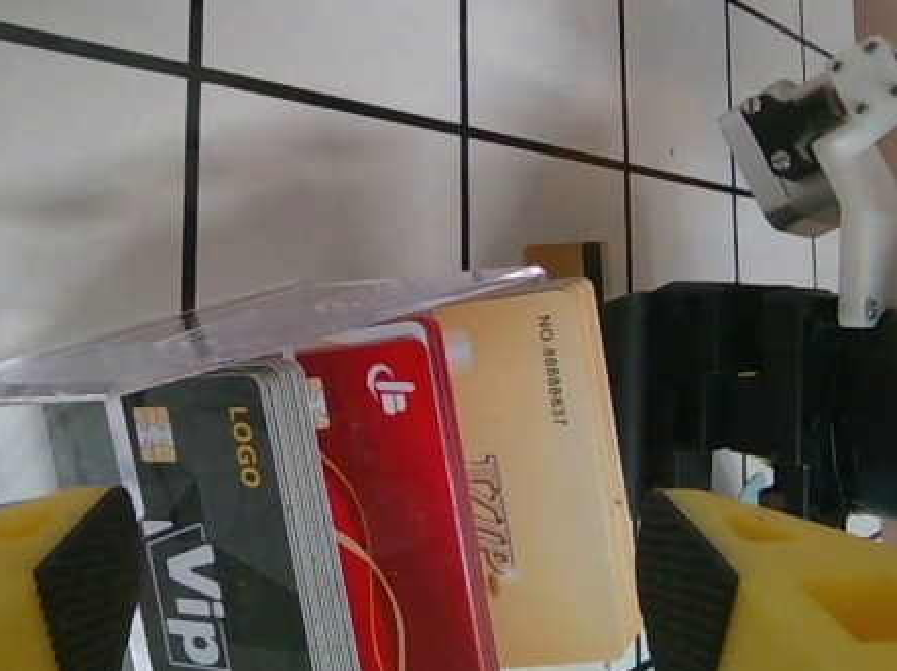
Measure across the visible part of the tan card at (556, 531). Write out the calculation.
Physical span ~ 8.5 cm
Endpoints: (513, 293), (580, 661)
Apparent span = sqrt((580 - 513)**2 + (661 - 293)**2) = 374 px
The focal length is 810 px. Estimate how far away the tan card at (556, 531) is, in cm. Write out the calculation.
Distance = focal length * physical span / apparent span = 810 * 8.5 / 374 = 18.4 cm
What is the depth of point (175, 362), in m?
0.15
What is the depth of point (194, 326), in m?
0.18
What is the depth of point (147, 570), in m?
0.16
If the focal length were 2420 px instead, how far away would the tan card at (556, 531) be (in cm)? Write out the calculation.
Distance = focal length * physical span / apparent span = 2420 * 8.5 / 374 = 55.0 cm
